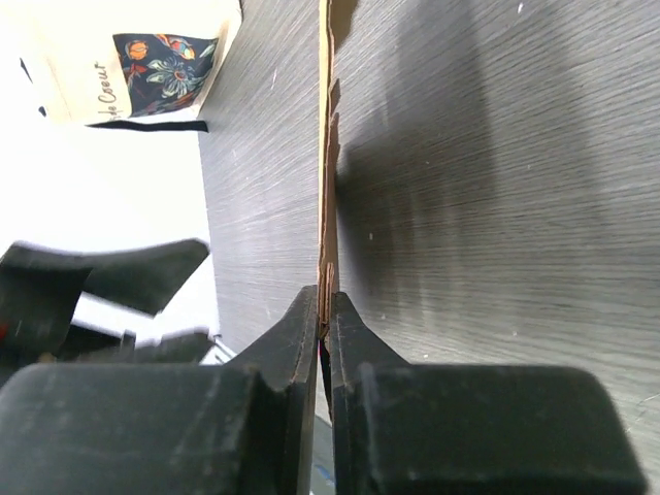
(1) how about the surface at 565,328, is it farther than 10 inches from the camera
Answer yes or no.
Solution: No.
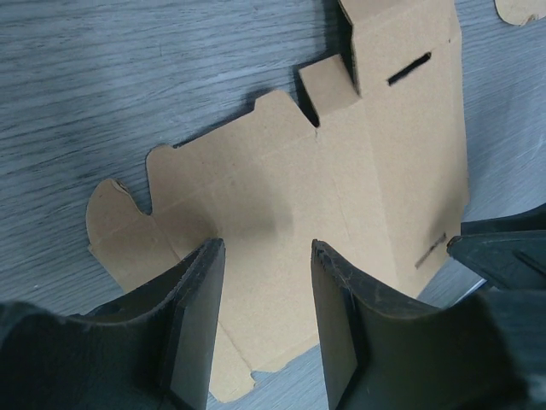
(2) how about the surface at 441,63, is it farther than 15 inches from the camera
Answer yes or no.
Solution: No.
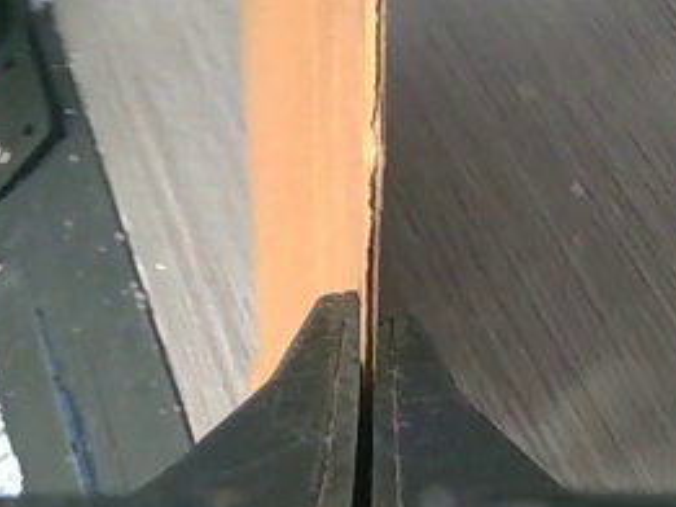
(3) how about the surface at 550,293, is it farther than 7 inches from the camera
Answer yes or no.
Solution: Yes.
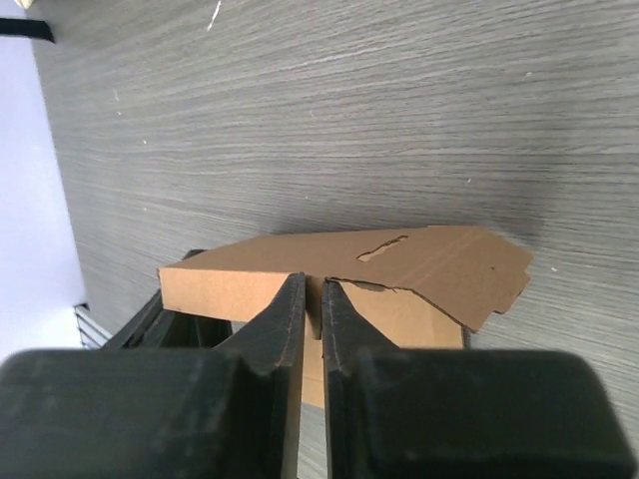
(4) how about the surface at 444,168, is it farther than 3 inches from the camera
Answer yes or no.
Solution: Yes.
